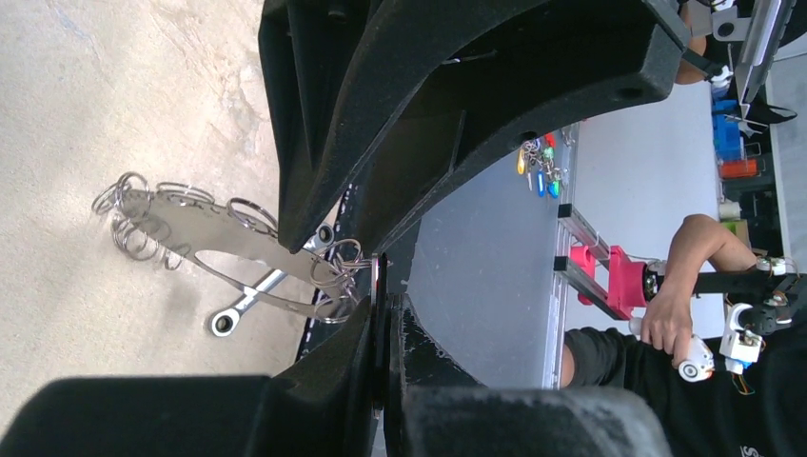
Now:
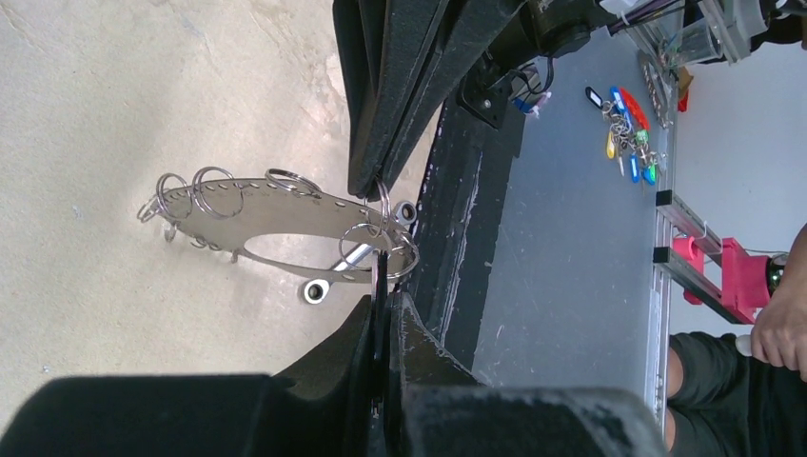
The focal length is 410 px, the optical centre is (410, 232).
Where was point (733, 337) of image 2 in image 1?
[615, 331]
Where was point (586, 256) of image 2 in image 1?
[496, 268]
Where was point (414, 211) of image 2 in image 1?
[331, 233]
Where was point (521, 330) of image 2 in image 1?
hidden
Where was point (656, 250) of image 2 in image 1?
[556, 259]
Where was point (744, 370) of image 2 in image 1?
[622, 361]
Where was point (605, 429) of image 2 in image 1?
on the gripper
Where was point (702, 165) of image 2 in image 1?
[597, 171]
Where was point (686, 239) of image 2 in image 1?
[582, 247]
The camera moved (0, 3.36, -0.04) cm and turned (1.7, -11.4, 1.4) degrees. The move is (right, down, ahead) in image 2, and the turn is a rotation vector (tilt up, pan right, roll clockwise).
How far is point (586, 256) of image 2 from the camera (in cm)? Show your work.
Same point in image 1: (496, 268)
Lens distortion: small
Without the rotation = (496, 268) rotated by (-1.7, 11.4, -1.4) degrees = (588, 280)
Disparity in y = 280 - 256 = 24 px
Pixels from centre = 280 - 232 = 48 px
Depth = (focal length * move down - pixels from centre * move ahead) / disparity = (410 * 3.36 - 48 * (-0.04)) / 24 = (1377.6 - (-1.92)) / 24 = 1379.52 / 24 = 57.5 cm
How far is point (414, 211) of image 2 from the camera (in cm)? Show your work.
Same point in image 1: (331, 233)
Lens distortion: small
Without the rotation = (331, 233) rotated by (-1.7, 11.4, -1.4) degrees = (414, 246)
Disparity in y = 246 - 211 = 35 px
Pixels from centre = 246 - 232 = 14 px
Depth = (focal length * move down - pixels from centre * move ahead) / disparity = (410 * 3.36 - 14 * (-0.04)) / 35 = (1377.6 - (-0.56)) / 35 = 1378.16 / 35 = 39.4 cm
